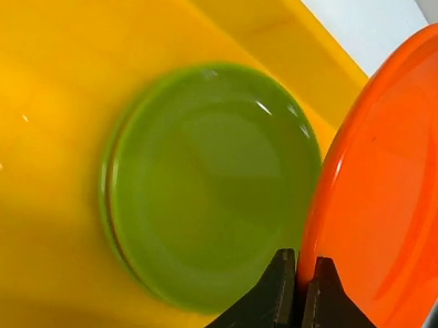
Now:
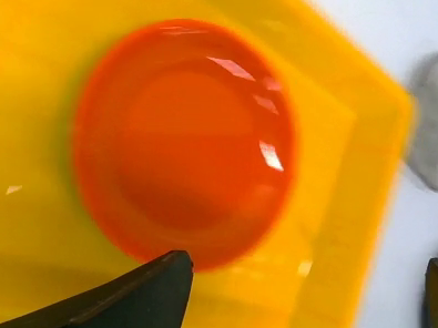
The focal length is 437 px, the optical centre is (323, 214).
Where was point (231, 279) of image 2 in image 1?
hidden
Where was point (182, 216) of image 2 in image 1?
[209, 257]
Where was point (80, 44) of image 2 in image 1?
[121, 78]
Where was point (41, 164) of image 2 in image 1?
[72, 198]
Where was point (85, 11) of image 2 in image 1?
[129, 46]
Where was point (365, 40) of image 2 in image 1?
hidden
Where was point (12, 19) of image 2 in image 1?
[60, 50]
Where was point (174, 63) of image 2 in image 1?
[213, 101]
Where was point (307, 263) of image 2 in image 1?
hidden
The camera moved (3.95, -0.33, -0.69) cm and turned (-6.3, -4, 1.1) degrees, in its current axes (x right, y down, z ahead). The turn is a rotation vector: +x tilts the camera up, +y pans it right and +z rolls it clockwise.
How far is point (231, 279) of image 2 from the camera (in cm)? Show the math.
In image 1: hidden, so can't triangulate
Estimated depth ≈ 32.9 cm
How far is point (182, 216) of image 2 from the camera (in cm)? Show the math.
In image 1: (209, 257)
Lens distortion: small
With the camera's turn undone = (209, 257) rotated by (6.3, 4, -1.1) degrees = (242, 210)
Disparity in x = 242 - 182 = 60 px
Pixels from centre = 242 - 323 = -81 px
Depth = (focal length * move right - pixels from centre * move ahead) / disparity = (437 * 3.95 - (-81) * (-0.69)) / 60 = (1726.15 - 55.89) / 60 = 1670.26 / 60 = 27.8 cm
